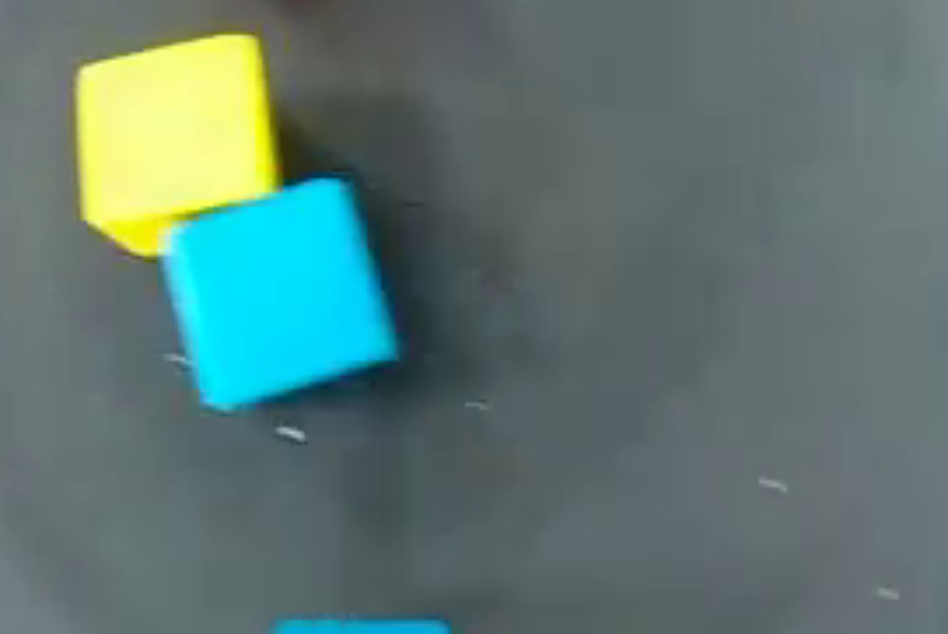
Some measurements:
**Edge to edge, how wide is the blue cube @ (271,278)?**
The width across the blue cube @ (271,278) works out to 3.1 cm.

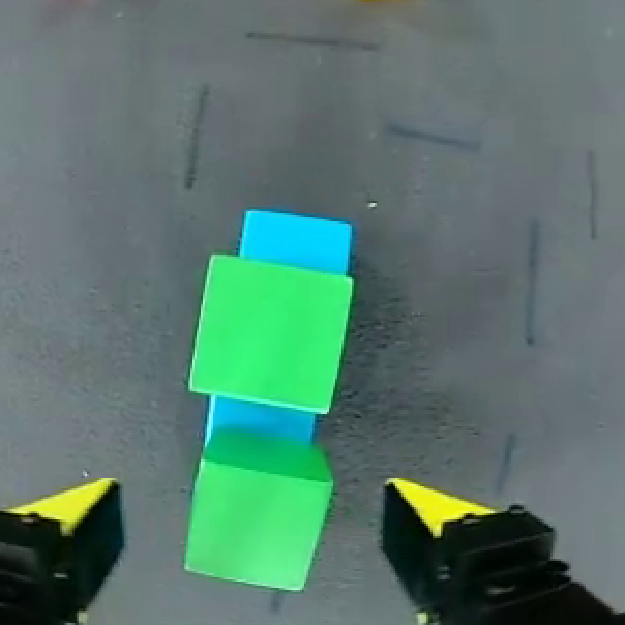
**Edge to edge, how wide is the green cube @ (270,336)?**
The width across the green cube @ (270,336) works out to 3.0 cm.

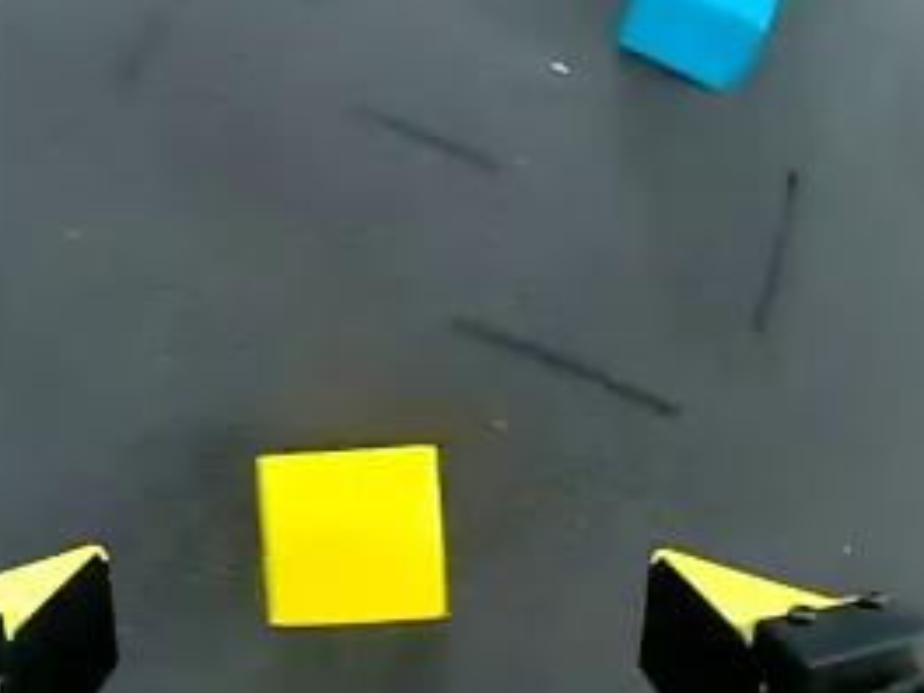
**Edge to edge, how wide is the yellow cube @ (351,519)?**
The width across the yellow cube @ (351,519) works out to 3.0 cm.

